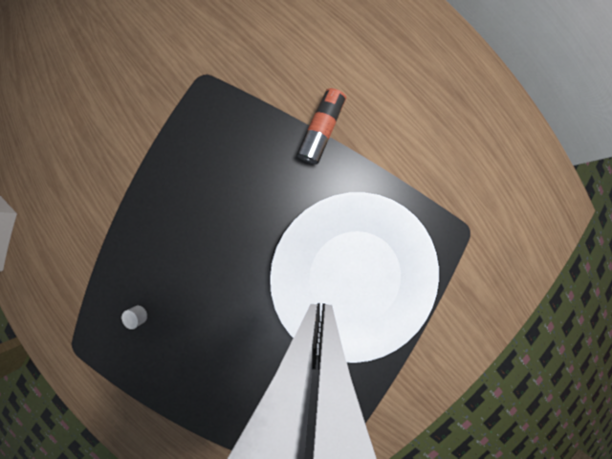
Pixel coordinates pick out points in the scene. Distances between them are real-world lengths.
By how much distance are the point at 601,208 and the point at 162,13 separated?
208.9 cm

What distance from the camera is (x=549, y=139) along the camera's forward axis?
0.944 ft

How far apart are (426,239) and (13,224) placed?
47.2 centimetres

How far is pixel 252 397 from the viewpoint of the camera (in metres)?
0.26

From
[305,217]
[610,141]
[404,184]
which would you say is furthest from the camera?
[610,141]

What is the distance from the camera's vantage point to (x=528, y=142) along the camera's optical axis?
0.935 ft

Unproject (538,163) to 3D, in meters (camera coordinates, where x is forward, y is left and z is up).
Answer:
(0.285, -0.286, 0.083)

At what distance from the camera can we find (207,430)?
25.8cm

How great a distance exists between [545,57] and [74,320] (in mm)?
786

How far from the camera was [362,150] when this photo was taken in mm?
272

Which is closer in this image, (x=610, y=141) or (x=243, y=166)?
(x=243, y=166)

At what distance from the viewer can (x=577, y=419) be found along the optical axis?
1123mm

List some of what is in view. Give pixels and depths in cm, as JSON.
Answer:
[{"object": "cylinder", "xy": [134, 316], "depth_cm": 23.7}, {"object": "plate", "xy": [358, 272], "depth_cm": 26.6}, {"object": "block", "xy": [1, 232], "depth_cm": 22.9}, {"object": "battery", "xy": [321, 126], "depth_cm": 24.9}]

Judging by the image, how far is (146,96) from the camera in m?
0.26

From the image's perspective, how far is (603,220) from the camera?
1.14 metres

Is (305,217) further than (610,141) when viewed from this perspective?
No

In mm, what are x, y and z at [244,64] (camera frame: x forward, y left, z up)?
(267, 65, 165)

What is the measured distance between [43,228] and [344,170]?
1.115 ft
